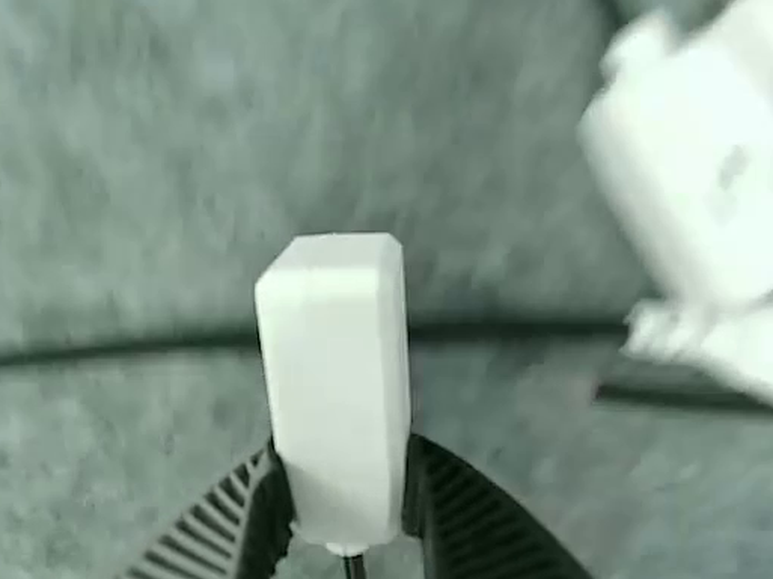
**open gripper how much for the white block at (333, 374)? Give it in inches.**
0.9 in

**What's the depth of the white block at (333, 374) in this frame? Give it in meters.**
0.108 m

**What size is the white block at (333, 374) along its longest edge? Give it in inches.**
2.3 in

